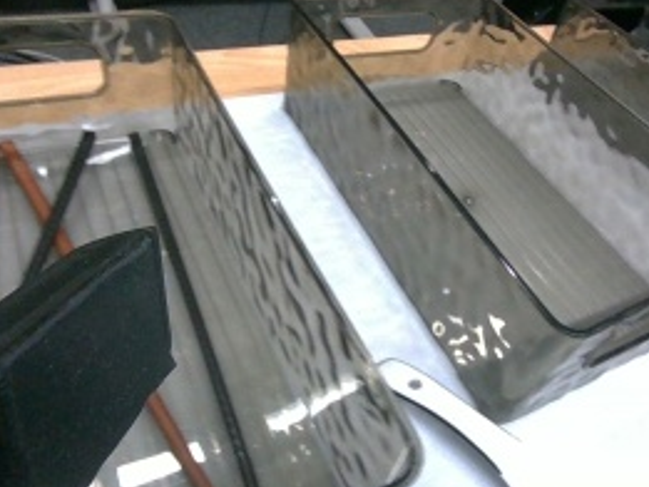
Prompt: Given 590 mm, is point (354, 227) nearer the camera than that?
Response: yes

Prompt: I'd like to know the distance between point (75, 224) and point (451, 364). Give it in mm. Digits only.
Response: 196

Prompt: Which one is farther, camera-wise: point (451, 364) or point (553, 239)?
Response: point (553, 239)

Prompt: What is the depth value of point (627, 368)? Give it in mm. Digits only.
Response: 265

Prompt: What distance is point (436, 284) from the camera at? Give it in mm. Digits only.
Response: 248

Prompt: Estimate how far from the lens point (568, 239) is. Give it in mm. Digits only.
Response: 323

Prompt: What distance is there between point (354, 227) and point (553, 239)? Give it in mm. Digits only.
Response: 125

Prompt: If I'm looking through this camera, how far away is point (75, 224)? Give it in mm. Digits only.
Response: 281

